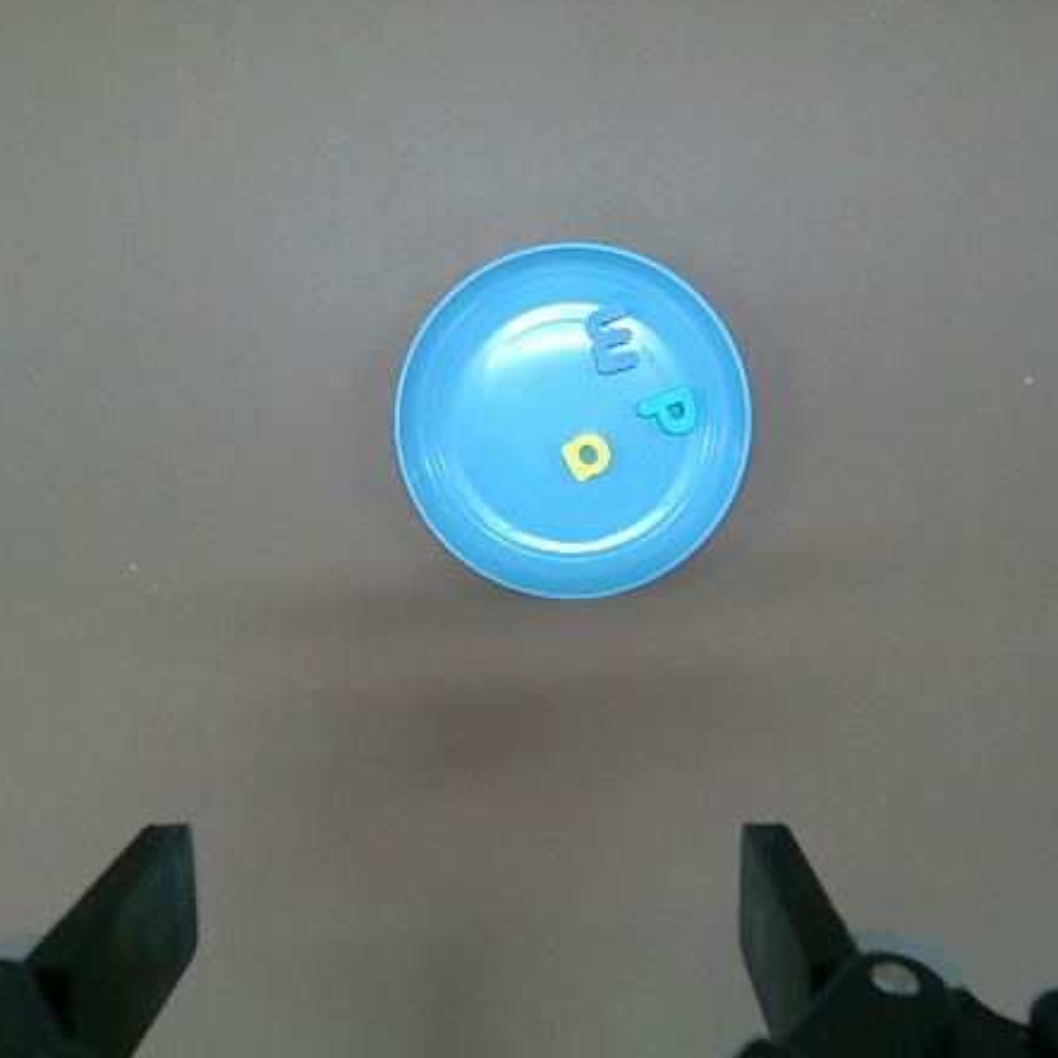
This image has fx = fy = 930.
the blue plate at pixel (x=499, y=424), width
Report lengths in centimetres. Approx. 19.9 centimetres
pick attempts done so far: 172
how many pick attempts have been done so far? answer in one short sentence 172 pick attempts have been done so far.
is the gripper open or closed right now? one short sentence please the gripper is open.
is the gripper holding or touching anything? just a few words nothing at all
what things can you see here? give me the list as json ["blue plate", "blue letter", "teal letter", "yellow letter", "gripper fingers", "plain brownish-grey surface"]
